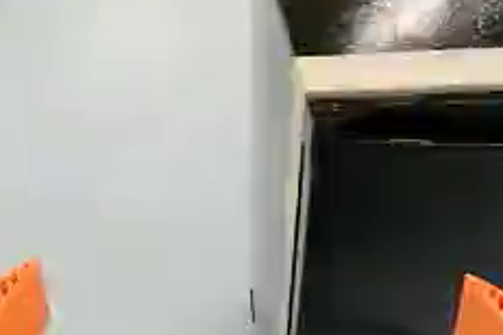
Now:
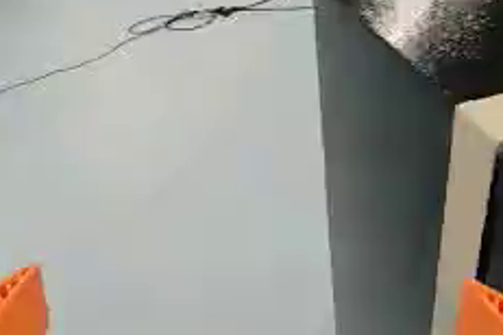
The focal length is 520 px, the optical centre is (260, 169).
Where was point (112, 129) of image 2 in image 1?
[97, 51]
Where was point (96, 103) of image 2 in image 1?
[88, 23]
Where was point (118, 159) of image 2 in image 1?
[97, 81]
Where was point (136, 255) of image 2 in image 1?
[92, 173]
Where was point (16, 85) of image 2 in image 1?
out of view
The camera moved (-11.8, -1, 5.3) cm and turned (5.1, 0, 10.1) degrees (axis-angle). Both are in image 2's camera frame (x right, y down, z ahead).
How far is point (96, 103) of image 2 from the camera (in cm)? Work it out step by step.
Match in image 1: (88, 23)
Lens distortion: small
Corrected for the turn = (88, 23) rotated by (-5.1, 0, -10.1) degrees = (73, 103)
Disparity in x = 73 - 96 = -23 px
Pixels from centre = 73 - 260 = -187 px
Depth = (focal length * move right - pixels from centre * move ahead) / disparity = (520 * (-11.8) - (-187) * 5.3) / (-23) = (-6136 - (-991.1)) / (-23) = -5144.9 / (-23) = 223.7 cm
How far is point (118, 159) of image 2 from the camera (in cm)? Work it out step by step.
Match in image 1: (97, 81)
Lens distortion: small
Corrected for the turn = (97, 81) rotated by (-5.1, 0, -10.1) degrees = (90, 157)
Disparity in x = 90 - 118 = -28 px
Pixels from centre = 90 - 260 = -170 px
Depth = (focal length * move right - pixels from centre * move ahead) / disparity = (520 * (-11.8) - (-170) * 5.3) / (-28) = (-6136 - (-901)) / (-28) = -5235 / (-28) = 187.0 cm
